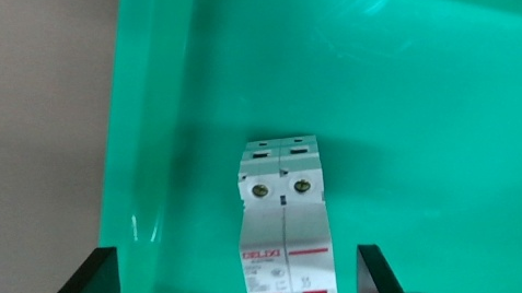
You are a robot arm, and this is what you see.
With respect to the gripper tips, the lateral displacement of the breaker is two centimetres to the right.
